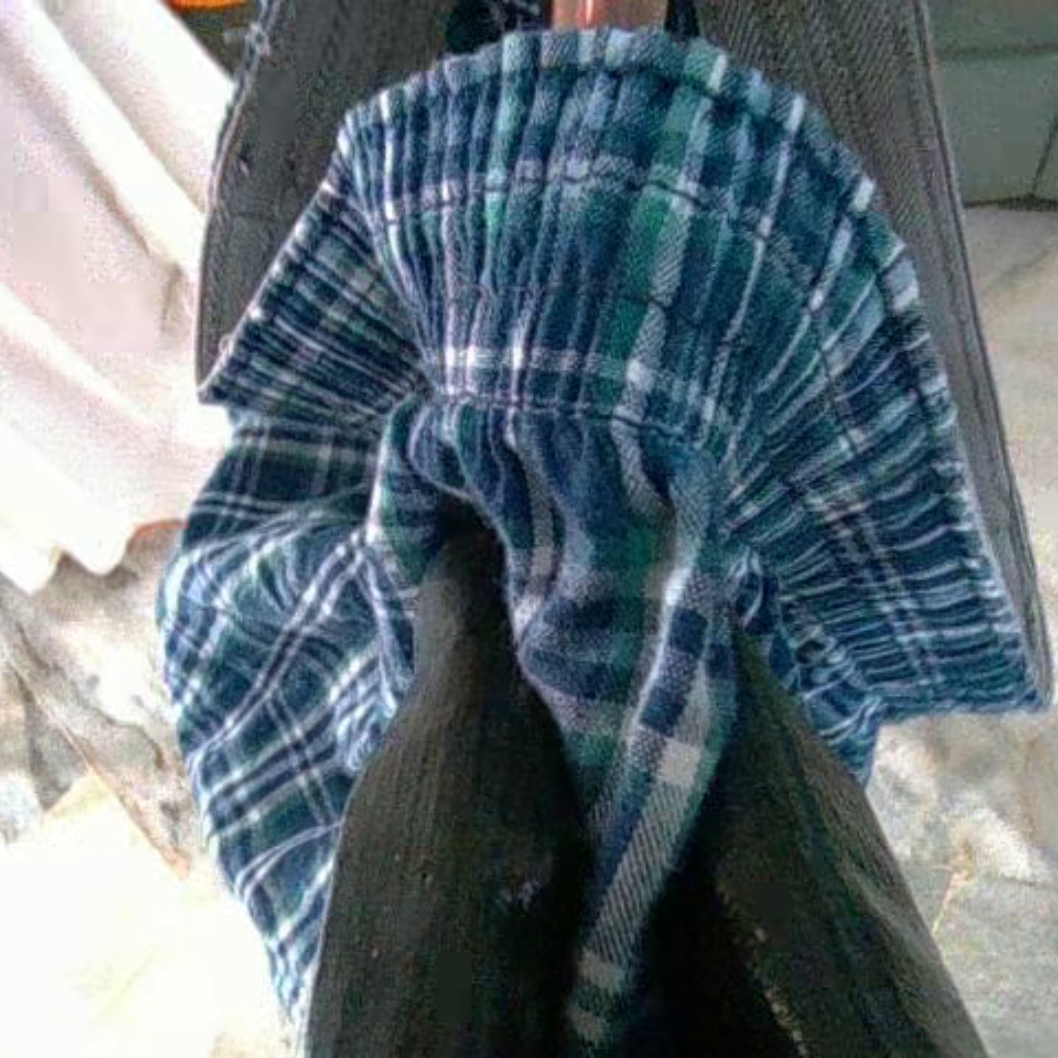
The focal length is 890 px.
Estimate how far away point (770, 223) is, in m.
0.071
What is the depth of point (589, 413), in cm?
6.9
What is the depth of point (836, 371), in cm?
8.2
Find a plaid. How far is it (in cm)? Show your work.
Location: (591, 296)
Endpoints: (418, 74), (660, 890)
Apparent size = sqrt((660 - 418)**2 + (890 - 74)**2) = 851 px
True size ~ 6.7 cm
Distance from the camera = focal length * true size / apparent size = 890 * 6.7 / 851 = 7.0 cm
